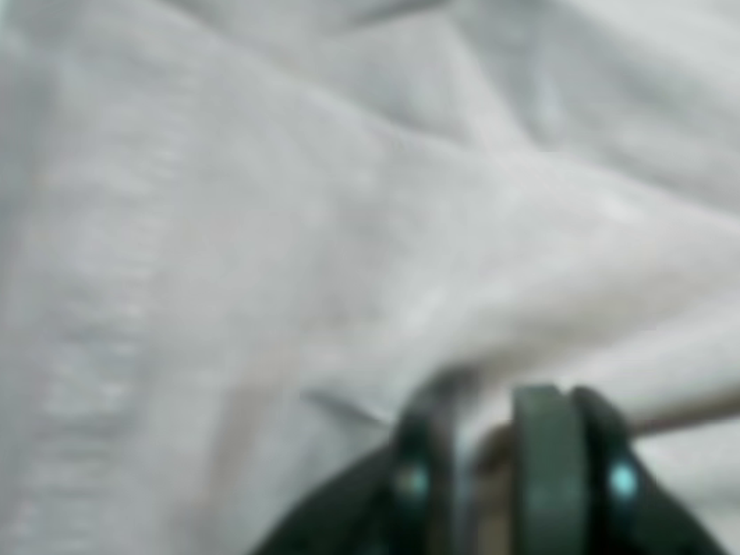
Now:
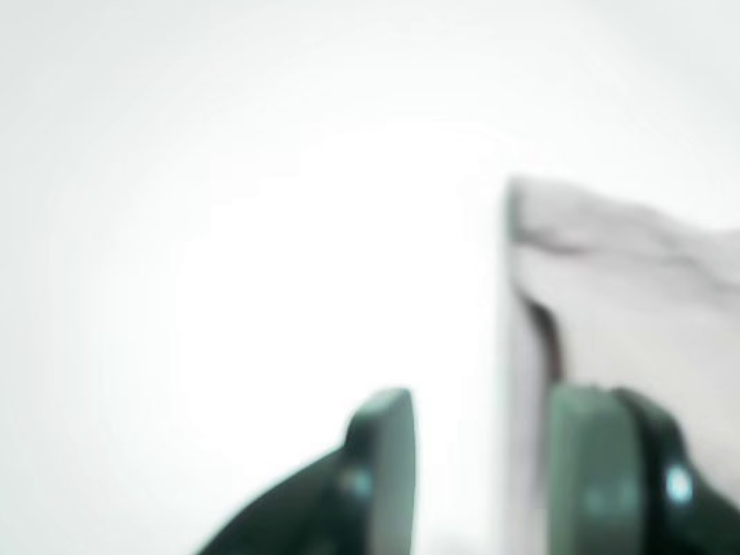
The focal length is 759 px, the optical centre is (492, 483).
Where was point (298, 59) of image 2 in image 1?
out of view
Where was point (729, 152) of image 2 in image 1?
out of view
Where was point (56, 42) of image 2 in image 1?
out of view
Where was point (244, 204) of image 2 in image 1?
out of view
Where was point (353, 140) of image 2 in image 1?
out of view
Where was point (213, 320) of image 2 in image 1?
out of view
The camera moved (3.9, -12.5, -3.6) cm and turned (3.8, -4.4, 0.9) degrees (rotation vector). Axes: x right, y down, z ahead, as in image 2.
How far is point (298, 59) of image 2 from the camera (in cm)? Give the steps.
In image 1: out of view, so can't triangulate
Estimated depth ≈ 18.2 cm
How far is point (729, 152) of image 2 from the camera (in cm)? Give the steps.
In image 1: out of view, so can't triangulate
Estimated depth ≈ 20.6 cm
